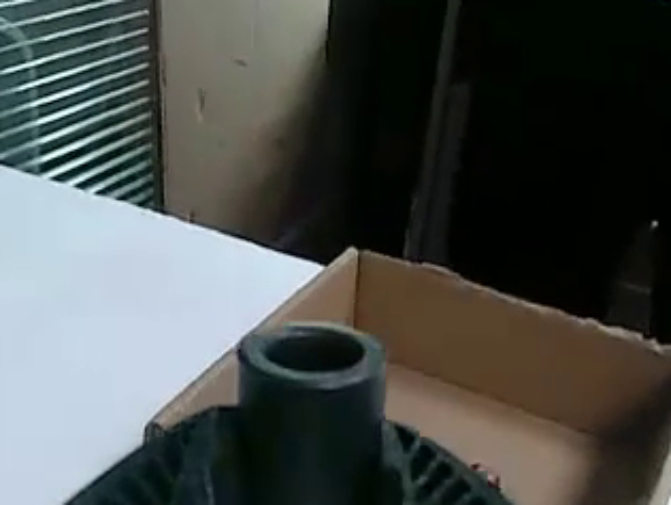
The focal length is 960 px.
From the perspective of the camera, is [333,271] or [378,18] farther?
[378,18]

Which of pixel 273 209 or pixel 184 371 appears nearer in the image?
pixel 184 371

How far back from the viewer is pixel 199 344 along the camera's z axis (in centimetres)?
44.2

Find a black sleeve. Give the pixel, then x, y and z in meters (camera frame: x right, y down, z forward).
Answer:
[309, 471], at (-0.003, 0.029, 0.124)

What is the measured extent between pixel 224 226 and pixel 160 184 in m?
0.161

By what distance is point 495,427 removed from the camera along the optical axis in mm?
402

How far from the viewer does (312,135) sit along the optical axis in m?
1.533

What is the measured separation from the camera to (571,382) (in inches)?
15.75

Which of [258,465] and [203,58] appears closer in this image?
[258,465]

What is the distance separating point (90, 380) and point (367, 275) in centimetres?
12.8

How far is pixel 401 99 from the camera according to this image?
1760 millimetres

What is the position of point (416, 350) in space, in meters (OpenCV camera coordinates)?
(0.036, 0.044, 0.429)

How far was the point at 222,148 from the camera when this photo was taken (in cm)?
130.8

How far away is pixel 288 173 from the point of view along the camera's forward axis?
148.9 cm

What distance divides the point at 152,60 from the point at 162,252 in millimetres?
692

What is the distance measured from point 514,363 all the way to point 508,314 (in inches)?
0.88

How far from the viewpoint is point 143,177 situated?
1.208 metres

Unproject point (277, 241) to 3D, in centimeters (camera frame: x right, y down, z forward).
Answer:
(-9.0, -1.7, 150.6)
